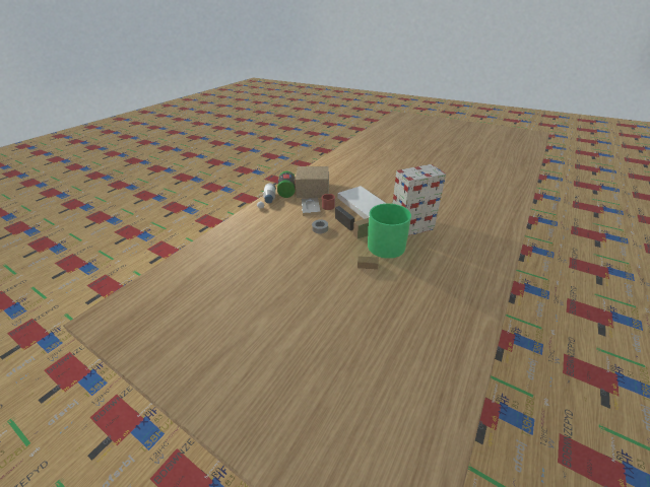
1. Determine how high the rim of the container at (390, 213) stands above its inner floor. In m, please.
~0.108 m
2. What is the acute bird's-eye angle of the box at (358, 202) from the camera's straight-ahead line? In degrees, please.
~29°
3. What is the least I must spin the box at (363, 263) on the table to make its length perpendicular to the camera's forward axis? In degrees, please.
~7°
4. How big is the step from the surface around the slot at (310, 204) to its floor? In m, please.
~0.005 m
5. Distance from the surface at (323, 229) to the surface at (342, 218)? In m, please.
~0.078 m
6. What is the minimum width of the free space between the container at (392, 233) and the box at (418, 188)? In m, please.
~0.009 m
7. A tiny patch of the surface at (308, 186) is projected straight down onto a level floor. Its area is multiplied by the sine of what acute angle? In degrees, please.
~0°
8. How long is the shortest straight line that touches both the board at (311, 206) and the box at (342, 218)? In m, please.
~0.057 m
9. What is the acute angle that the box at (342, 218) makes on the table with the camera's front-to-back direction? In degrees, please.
~30°
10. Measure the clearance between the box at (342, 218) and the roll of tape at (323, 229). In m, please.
~0.048 m
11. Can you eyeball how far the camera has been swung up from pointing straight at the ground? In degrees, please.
~52°
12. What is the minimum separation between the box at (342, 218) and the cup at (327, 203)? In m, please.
~0.054 m
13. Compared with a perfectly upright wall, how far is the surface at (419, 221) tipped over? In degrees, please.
~0°
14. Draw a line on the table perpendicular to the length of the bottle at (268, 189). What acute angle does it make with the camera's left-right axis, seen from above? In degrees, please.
~2°
